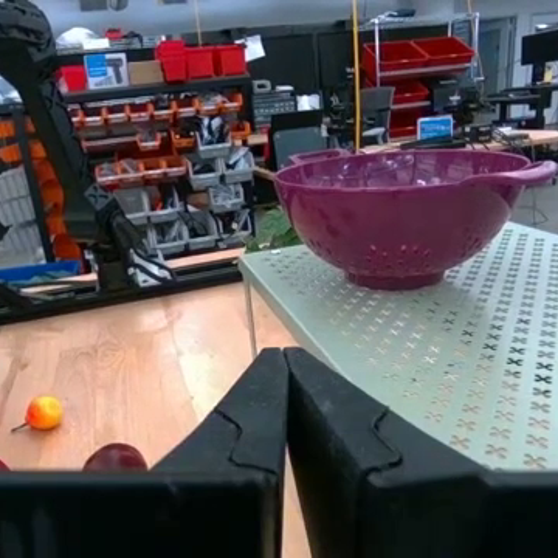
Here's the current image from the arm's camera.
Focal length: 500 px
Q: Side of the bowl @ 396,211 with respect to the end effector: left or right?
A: Right
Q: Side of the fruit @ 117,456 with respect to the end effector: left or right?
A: Left
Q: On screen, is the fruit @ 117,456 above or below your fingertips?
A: Below
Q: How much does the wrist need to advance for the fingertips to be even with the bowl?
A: About 154 mm
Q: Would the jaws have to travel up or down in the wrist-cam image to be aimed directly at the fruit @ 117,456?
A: Down
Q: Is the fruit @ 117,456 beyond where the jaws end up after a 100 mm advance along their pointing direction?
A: Yes
